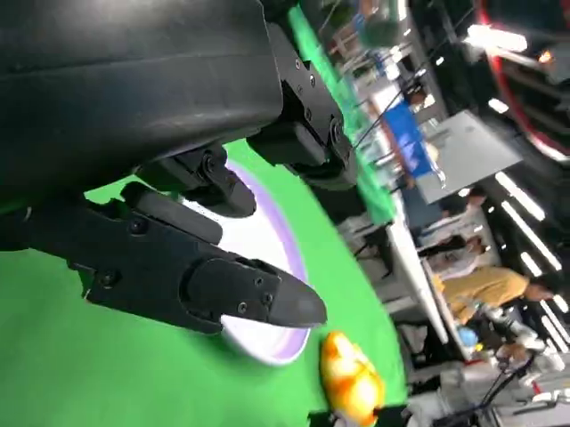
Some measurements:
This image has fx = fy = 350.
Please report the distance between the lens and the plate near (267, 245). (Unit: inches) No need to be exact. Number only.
16

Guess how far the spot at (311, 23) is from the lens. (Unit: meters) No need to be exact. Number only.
1.08

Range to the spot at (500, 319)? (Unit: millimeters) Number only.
2199

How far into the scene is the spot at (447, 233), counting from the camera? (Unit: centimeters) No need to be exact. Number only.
556

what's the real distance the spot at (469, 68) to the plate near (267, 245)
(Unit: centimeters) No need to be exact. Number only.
635

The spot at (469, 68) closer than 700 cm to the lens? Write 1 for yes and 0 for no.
1

